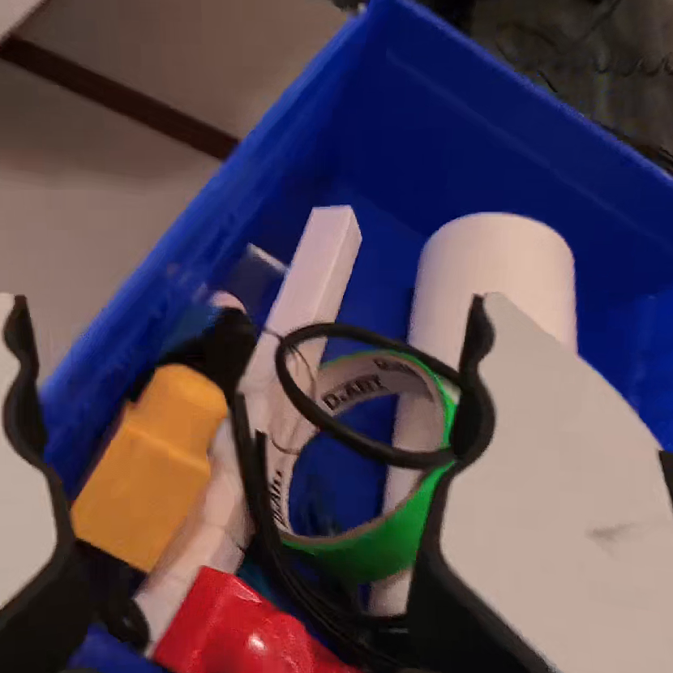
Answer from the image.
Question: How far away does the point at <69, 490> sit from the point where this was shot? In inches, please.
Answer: 8.3 in

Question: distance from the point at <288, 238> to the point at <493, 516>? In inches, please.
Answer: 10.7 in

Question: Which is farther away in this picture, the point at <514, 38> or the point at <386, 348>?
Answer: the point at <514, 38>

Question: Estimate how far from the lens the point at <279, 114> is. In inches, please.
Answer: 9.1 in

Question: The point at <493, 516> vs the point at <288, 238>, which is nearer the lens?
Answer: the point at <493, 516>

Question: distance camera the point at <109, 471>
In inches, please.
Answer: 7.4 in

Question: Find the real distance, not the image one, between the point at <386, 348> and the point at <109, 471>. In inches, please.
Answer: 4.7 in

